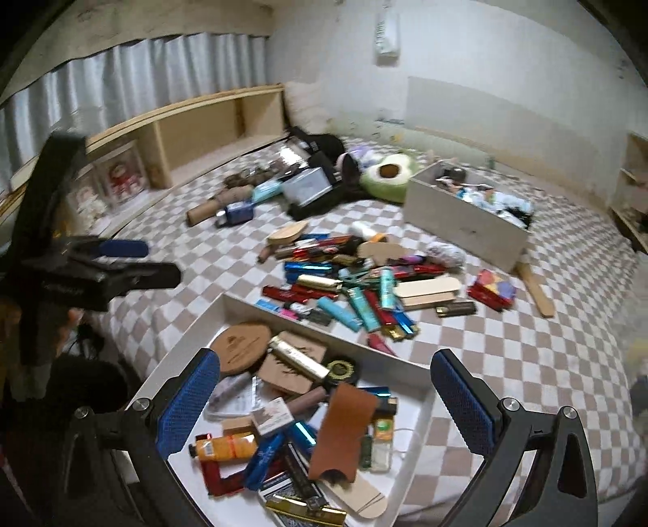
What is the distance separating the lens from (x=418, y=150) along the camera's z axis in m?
1.064

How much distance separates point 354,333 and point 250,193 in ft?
1.608

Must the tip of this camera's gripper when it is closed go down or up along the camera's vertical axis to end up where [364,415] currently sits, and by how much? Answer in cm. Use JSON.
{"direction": "down", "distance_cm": 9.9}

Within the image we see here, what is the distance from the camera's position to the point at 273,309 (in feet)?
1.222

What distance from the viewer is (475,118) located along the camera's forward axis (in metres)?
0.918

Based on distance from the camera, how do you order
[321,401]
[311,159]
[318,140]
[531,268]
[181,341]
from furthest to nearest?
1. [318,140]
2. [311,159]
3. [531,268]
4. [181,341]
5. [321,401]

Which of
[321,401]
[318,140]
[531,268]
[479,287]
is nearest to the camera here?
[321,401]

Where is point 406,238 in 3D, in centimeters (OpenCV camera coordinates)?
(17.7, -9.0, 53.3)

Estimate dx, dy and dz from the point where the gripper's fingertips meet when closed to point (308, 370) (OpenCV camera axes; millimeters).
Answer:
(-21, 65, 135)

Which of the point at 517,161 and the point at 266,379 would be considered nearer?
the point at 266,379

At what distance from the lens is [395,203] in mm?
664

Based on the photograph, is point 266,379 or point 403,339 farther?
point 403,339

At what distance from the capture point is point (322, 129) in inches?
45.58

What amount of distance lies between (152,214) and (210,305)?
50.3 cm

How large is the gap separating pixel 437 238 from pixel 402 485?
50.5 cm

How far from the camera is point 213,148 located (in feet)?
3.345

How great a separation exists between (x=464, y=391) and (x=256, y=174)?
0.764 meters

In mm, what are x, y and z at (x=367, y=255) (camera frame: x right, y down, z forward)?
(74, -42, 444)

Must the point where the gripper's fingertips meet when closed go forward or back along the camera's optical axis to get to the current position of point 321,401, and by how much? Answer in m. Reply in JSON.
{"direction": "forward", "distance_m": 0.120}

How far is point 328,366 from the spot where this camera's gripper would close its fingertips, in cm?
17.0

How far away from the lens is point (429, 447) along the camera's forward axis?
0.726ft

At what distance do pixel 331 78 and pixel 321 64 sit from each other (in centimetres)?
11.1

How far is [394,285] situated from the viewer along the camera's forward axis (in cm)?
40.6

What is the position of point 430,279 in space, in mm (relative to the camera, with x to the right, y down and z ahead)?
(185, 2, 418)

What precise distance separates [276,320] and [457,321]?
280 millimetres

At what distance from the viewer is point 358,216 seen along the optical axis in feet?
2.004

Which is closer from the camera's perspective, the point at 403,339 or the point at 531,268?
the point at 403,339
